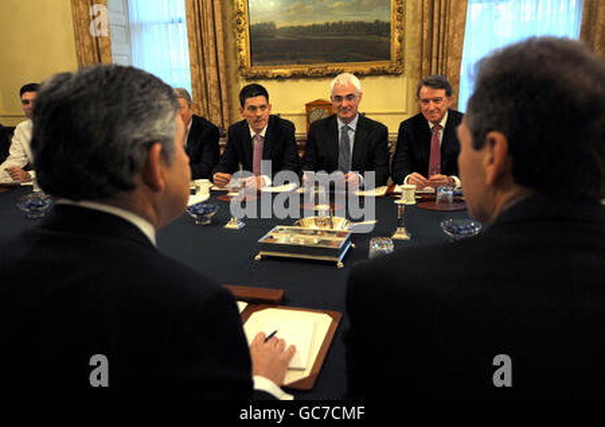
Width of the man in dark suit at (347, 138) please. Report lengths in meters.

0.52

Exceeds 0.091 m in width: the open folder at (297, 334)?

yes

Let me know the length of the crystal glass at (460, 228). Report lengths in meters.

0.13

